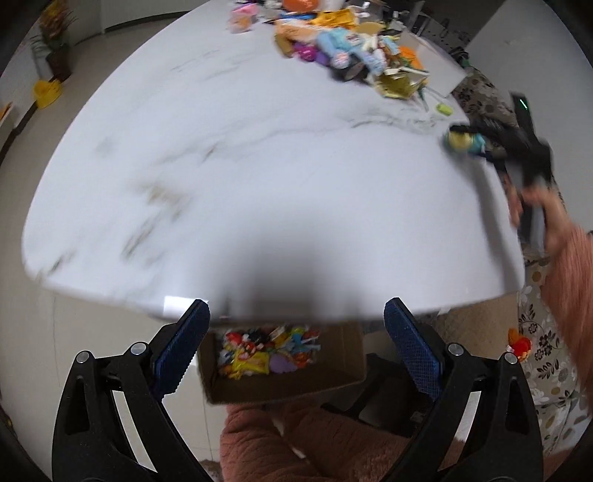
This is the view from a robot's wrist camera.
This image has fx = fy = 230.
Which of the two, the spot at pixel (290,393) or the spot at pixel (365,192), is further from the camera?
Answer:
the spot at pixel (290,393)
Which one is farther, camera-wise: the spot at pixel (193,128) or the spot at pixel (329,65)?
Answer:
the spot at pixel (329,65)
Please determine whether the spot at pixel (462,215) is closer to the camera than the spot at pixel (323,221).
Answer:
no
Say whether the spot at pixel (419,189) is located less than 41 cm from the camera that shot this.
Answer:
yes
